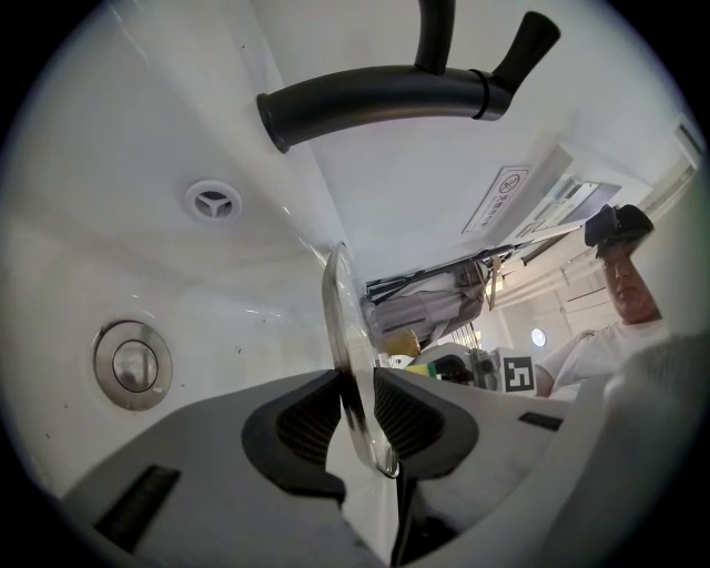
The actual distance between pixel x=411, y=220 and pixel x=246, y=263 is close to 353 millimetres.
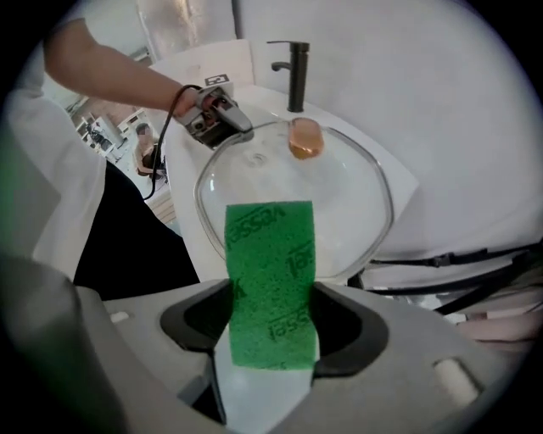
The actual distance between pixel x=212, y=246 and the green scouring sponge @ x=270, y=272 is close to 88 millimetres.
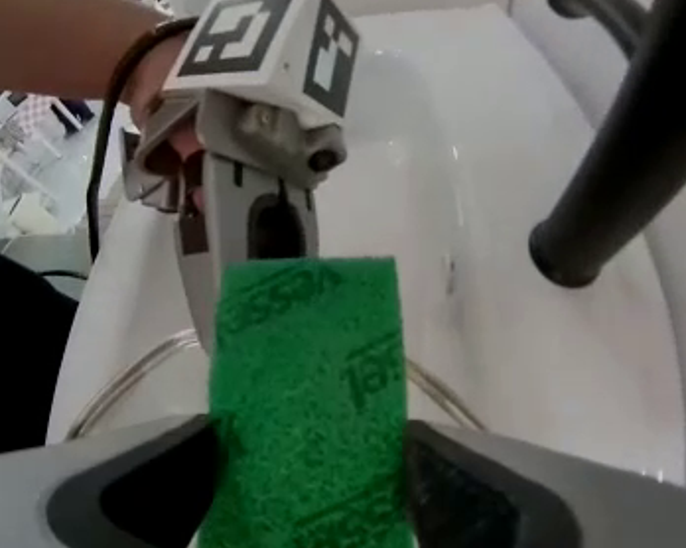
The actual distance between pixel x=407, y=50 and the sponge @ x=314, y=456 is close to 394 millimetres.
